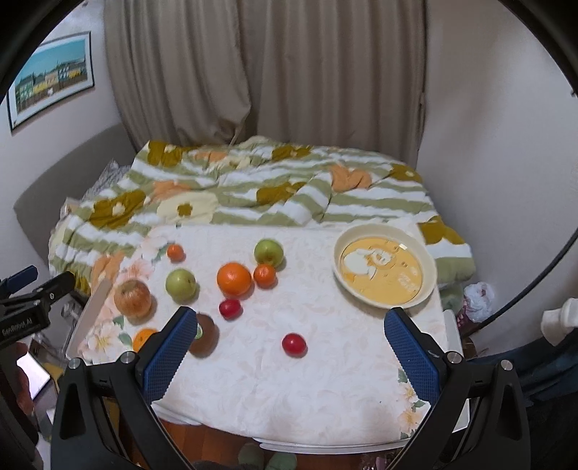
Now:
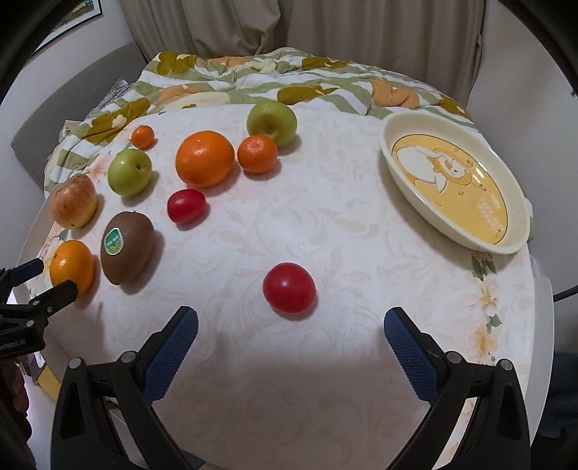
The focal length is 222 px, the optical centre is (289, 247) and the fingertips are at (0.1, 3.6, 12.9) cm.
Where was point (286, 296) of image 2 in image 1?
[293, 347]
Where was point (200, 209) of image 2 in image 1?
[239, 309]
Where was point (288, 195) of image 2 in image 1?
[285, 297]
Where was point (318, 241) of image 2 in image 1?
[304, 320]
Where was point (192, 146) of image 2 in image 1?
[227, 274]
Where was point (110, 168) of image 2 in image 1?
[167, 280]
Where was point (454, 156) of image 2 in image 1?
[384, 247]
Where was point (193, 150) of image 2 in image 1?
[229, 276]
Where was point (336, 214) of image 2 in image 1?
[311, 305]
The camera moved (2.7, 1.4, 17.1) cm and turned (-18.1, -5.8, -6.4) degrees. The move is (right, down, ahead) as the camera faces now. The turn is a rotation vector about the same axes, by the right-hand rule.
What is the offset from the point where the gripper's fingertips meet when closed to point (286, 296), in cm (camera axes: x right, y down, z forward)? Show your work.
Match in image 1: (293, 347)
Lens distortion: too large to triangulate
Depth: about 12.6 cm
Right of the camera = (x - centre x) * depth / focal length = (286 - 289) * 12.6 / 222 = -0.2 cm
Down from the camera = (y - centre y) * depth / focal length = (296 - 247) * 12.6 / 222 = 2.8 cm
From the fingertips = (right, down, depth) - fingertips = (-0.2, 2.8, 12.6) - (0.1, 3.6, 12.9) = (-0.3, -0.8, -0.3) cm
Is that point where the fingertips would close? yes
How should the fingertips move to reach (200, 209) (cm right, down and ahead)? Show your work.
Match in image 1: (239, 309)
Lens distortion: small
With the camera's turn undone = (239, 309) rotated by (18.1, 5.8, 6.4) degrees = (261, 233)
Parallax in x = 261 - 200 = 61 px
Pixels from centre = 261 - 289 = -28 px
Depth = (focal length * move right - pixels from centre * move ahead) / parallax = (222 * 2.7 - (-28) * 17.1) / 61 = (599.4 - (-478.8)) / 61 = 1078.2 / 61 = 17.7 cm
Right of the camera: about -7.6 cm
Down from the camera: about -3.2 cm
From the fingertips = (right, down, depth) - fingertips = (-7.6, -3.2, 17.7) - (0.1, 3.6, 12.9) = (-7.7, -6.8, 4.8) cm
Is that point where the fingertips would close? no
